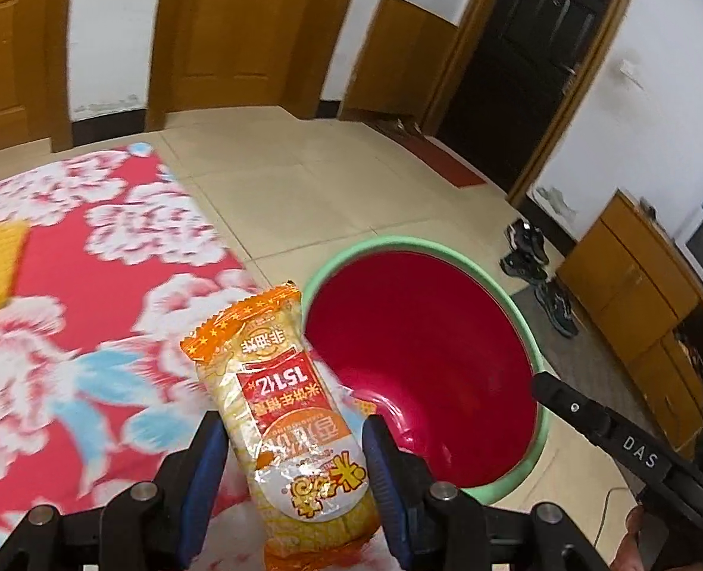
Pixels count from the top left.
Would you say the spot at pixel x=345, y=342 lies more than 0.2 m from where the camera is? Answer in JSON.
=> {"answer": true}
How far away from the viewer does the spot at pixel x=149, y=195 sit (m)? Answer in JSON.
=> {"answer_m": 0.26}
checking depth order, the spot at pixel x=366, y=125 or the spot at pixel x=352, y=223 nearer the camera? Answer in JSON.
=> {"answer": "spot at pixel x=352, y=223"}
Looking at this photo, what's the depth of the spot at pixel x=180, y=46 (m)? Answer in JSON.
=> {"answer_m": 1.36}
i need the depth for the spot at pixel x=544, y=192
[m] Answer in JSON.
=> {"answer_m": 2.00}
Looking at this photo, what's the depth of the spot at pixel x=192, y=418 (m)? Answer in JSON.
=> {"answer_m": 0.15}
